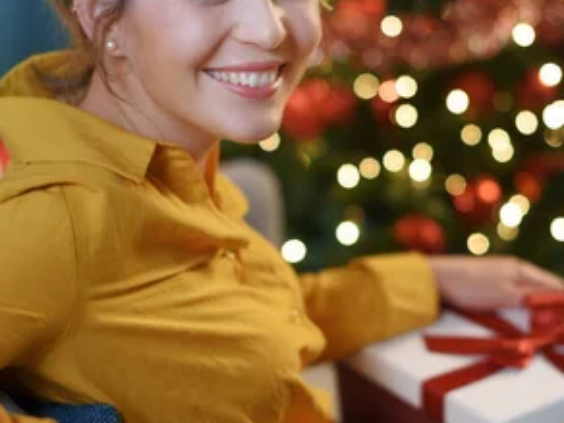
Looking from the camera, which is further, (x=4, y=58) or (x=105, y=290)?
(x=4, y=58)

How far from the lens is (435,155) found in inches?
105

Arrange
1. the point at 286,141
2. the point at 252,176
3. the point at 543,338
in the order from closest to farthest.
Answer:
1. the point at 543,338
2. the point at 252,176
3. the point at 286,141

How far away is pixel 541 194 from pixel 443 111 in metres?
0.30

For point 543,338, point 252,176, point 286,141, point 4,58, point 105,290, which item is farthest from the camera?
point 4,58

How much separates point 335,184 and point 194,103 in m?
1.45

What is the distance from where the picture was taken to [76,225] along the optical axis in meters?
0.95

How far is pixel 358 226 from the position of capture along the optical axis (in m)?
2.49

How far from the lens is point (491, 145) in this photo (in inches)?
105

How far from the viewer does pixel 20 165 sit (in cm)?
102

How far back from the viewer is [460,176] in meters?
2.69

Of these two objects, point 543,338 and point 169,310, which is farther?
point 543,338

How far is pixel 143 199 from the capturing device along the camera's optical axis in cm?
102

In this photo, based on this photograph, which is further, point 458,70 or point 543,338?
point 458,70

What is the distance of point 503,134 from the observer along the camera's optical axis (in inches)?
105

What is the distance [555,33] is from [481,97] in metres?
0.21

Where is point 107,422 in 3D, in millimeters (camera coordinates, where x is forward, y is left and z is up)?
(980, 138, -166)

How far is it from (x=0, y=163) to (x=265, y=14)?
3.84 feet

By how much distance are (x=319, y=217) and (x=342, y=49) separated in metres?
0.34

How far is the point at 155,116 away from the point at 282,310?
0.23m

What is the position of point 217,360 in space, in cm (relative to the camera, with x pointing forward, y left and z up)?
(105, 5, -13)

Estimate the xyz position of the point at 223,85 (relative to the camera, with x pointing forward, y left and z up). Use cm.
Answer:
(106, 5, 11)

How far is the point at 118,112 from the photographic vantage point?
1126mm
